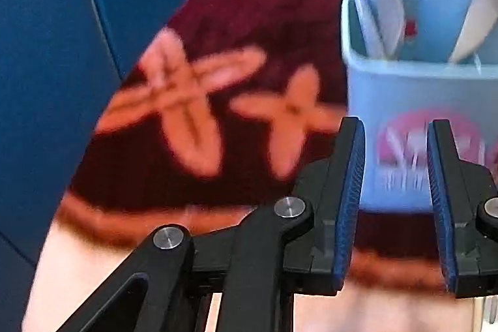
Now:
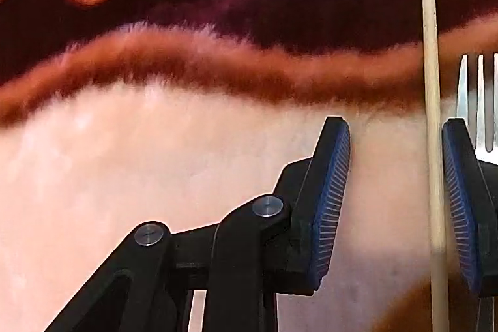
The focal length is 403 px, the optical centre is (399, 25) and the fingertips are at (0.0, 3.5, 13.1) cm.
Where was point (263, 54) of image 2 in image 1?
[360, 254]
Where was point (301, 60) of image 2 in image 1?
[387, 262]
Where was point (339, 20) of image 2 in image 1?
[414, 238]
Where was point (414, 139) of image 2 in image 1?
[459, 317]
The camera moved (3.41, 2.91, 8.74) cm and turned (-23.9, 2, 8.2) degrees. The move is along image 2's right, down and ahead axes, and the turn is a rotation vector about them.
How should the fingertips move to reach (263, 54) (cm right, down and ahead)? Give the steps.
Match in image 1: (360, 254)
Lens distortion: noticeable, but triangulation still works here
Without the rotation = (360, 254) rotated by (23.9, -2, -8.2) degrees = (369, 70)
Parallax in x = 369 - 263 = 106 px
Pixels from centre = 369 - 399 = -30 px
Depth = (focal length * move right - pixels from centre * move ahead) / parallax = (403 * 3.41 - (-30) * 8.74) / 106 = (1374.23 - (-262.2)) / 106 = 1636.43 / 106 = 15.4 cm
Right of the camera ≈ -5.5 cm
Down from the camera ≈ 1.2 cm
From the fingertips = (right, down, depth) - fingertips = (-5.5, 1.2, 15.4) - (0.0, 3.5, 13.1) = (-5.5, -2.3, 2.3) cm
Between the fingers? no
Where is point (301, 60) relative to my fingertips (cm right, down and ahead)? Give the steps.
Match in image 1: (387, 262)
Lens distortion: noticeable, but triangulation still works here
Without the rotation = (387, 262) rotated by (23.9, -2, -8.2) degrees = (394, 72)
Parallax in x = 394 - 301 = 93 px
Pixels from centre = 394 - 399 = -5 px
Depth = (focal length * move right - pixels from centre * move ahead) / parallax = (403 * 3.41 - (-5) * 8.74) / 93 = (1374.23 - (-43.7)) / 93 = 1417.93 / 93 = 15.2 cm
Right of the camera = (x - centre x) * depth / focal length = (301 - 399) * 15.2 / 403 = -3.7 cm
Down from the camera = (y - centre y) * depth / focal length = (60 - 25) * 15.2 / 403 = 1.3 cm
From the fingertips = (right, down, depth) - fingertips = (-3.7, 1.3, 15.2) - (0.0, 3.5, 13.1) = (-3.7, -2.2, 2.1) cm
Between the fingers? no
